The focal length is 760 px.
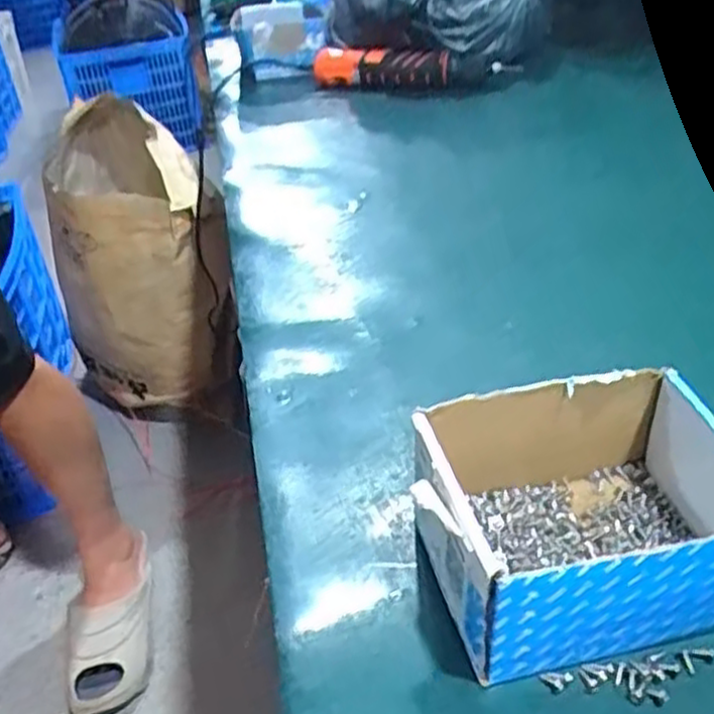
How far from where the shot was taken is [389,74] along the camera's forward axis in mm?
883

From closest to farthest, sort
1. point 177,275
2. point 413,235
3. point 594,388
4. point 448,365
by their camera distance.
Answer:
point 594,388 < point 448,365 < point 413,235 < point 177,275

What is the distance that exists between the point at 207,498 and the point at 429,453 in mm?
1096

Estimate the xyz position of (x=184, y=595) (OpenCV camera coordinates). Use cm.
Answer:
(-28.3, 39.0, 124.3)

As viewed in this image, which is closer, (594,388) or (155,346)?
(594,388)

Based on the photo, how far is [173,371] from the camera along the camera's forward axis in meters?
1.396

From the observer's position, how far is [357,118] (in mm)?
833

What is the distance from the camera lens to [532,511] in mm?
387

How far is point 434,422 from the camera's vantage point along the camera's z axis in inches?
14.11

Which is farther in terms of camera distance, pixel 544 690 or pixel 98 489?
pixel 98 489

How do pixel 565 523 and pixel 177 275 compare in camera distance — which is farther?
pixel 177 275

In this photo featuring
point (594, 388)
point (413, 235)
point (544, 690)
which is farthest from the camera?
point (413, 235)

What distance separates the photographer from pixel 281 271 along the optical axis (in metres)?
0.595

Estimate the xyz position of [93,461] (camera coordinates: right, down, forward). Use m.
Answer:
(-0.368, 0.146, 1.060)

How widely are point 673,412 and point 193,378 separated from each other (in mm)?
1118

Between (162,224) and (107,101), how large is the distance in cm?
19.8

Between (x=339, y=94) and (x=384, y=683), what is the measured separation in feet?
2.332

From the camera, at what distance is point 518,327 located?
561mm

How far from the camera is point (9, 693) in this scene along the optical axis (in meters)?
1.118

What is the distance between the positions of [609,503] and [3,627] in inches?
44.68

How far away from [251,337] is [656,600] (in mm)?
326

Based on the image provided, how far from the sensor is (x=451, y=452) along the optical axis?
0.372 m

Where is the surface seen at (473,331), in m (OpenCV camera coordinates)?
(0.084, -0.018, 0.547)
